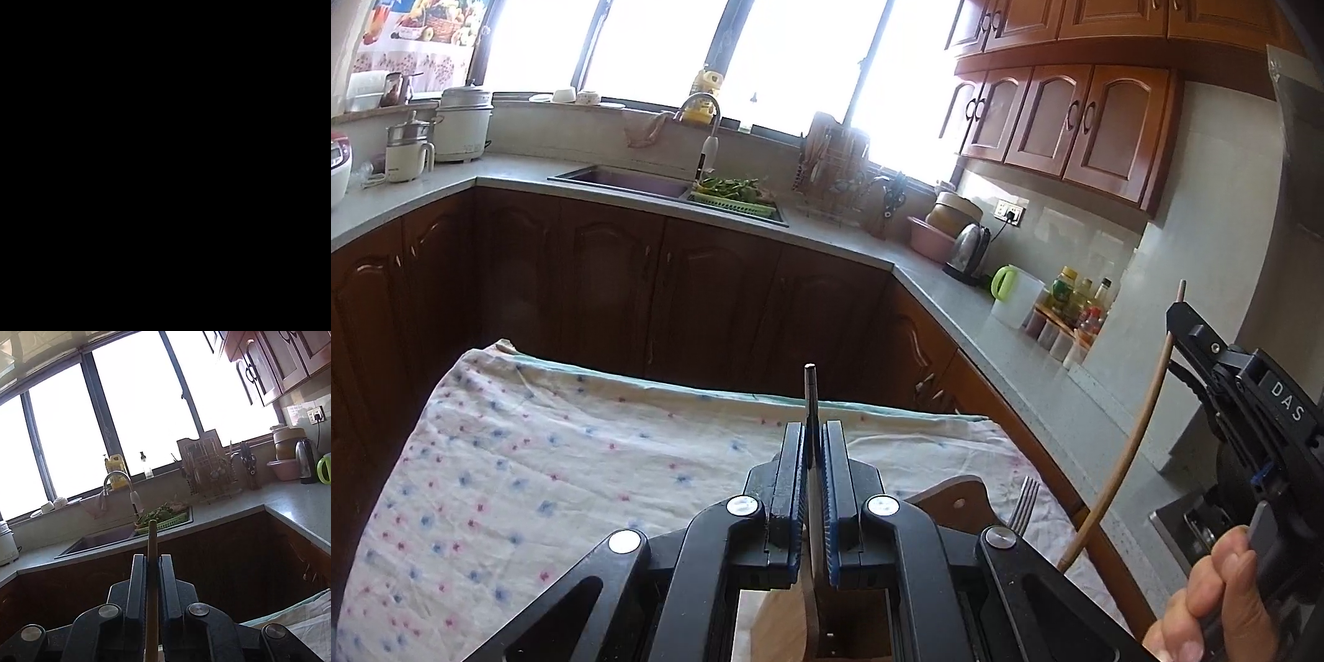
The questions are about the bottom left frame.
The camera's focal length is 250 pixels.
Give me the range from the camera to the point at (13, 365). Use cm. 158.0 cm
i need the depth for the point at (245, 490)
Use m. 1.501 m
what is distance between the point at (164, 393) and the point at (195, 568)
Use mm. 1301 mm
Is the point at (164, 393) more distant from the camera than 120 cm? Yes
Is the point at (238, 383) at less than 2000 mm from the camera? Yes
